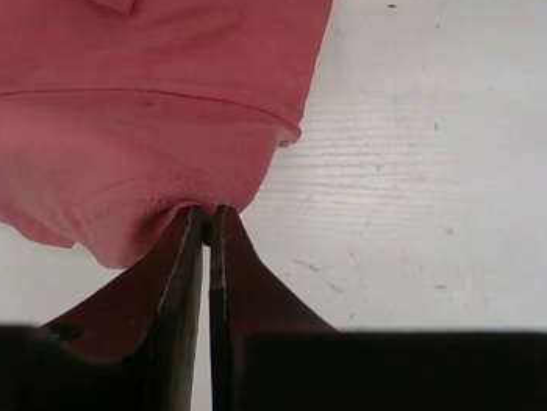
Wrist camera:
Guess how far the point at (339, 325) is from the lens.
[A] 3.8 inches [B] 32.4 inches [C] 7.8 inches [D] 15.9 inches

D

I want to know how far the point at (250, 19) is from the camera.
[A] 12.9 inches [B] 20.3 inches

A

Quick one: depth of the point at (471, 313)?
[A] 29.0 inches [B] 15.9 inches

B

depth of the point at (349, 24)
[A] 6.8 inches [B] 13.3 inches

B

